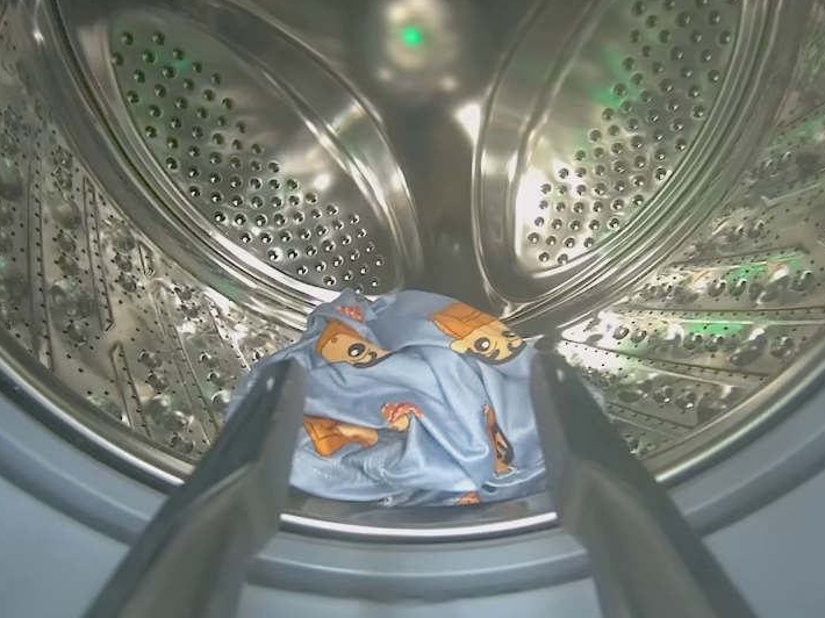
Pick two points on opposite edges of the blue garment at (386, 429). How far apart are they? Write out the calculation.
True size ≈ 10.5 cm
Edges: (386, 296), (386, 504)
Size in the image = 504 - 296 = 208 px
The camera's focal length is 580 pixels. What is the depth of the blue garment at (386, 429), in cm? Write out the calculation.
Distance = focal length * true size / size in the image = 580 * 10.5 / 208 = 29.3 cm
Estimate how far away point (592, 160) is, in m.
0.460
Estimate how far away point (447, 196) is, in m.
0.461
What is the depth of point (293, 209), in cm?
47.9
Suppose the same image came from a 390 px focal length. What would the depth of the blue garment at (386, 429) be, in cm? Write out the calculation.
Distance = focal length * true size / size in the image = 390 * 10.5 / 208 = 19.7 cm
